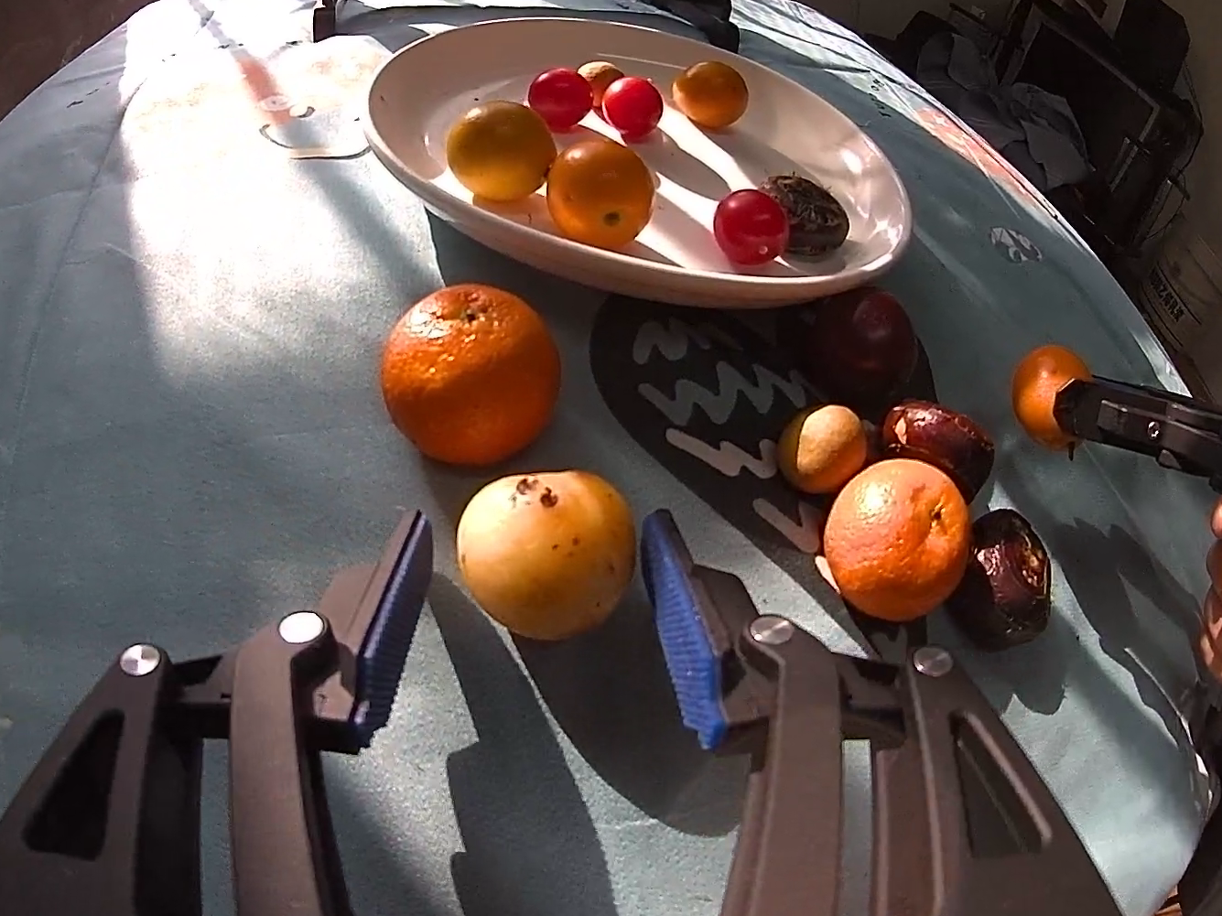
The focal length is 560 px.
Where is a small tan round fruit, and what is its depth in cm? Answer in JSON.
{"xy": [546, 547], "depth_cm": 10.2}
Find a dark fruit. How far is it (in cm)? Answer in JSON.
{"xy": [938, 436], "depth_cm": 13.0}
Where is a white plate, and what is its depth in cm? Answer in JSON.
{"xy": [450, 72], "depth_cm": 26.6}
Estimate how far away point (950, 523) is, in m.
0.112
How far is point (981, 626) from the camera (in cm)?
11.3
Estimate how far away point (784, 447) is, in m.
0.151
